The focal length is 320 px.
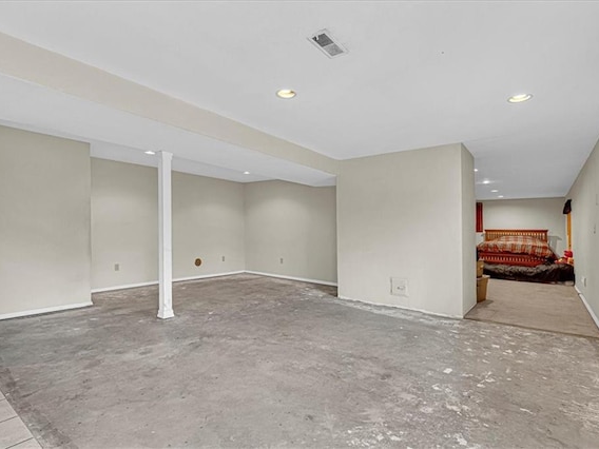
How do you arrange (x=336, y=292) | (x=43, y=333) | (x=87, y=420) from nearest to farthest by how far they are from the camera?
(x=87, y=420), (x=43, y=333), (x=336, y=292)

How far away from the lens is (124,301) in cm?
536

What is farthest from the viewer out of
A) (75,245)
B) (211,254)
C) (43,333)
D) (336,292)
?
(211,254)

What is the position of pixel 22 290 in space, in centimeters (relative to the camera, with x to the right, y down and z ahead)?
(-382, 91, 446)

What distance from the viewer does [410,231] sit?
16.1 ft

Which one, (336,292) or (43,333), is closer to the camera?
(43,333)

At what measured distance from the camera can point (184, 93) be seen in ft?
9.75

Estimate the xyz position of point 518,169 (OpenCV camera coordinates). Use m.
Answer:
(4.18, -1.06, 6.14)

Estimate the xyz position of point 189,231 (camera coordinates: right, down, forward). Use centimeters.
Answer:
(-261, 16, 765)

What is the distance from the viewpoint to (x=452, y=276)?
4515 mm

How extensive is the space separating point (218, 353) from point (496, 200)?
11354mm

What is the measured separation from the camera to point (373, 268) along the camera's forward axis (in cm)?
530

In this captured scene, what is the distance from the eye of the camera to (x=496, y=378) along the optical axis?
8.72ft

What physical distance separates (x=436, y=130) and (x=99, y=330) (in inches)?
187

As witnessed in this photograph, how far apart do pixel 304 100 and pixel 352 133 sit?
1.22 metres

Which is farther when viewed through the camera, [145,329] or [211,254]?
[211,254]

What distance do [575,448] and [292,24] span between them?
9.63ft

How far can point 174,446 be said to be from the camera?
1.85 meters

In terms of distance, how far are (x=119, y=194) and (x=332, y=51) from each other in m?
5.74

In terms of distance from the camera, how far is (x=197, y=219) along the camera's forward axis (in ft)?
25.7

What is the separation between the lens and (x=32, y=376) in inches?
106

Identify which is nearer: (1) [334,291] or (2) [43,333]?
(2) [43,333]

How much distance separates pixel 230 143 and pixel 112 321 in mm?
2824
